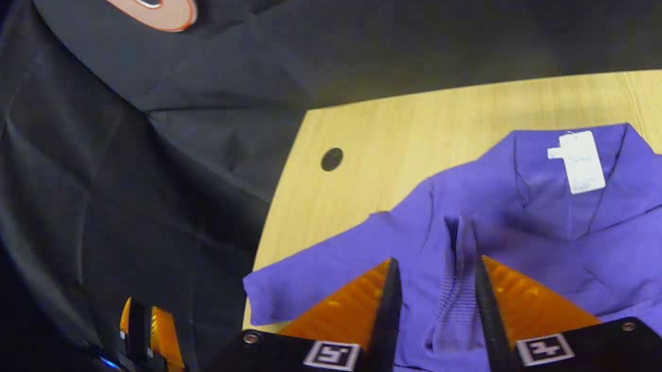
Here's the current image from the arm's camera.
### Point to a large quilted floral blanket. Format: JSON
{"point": null}

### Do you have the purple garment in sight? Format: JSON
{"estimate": true}

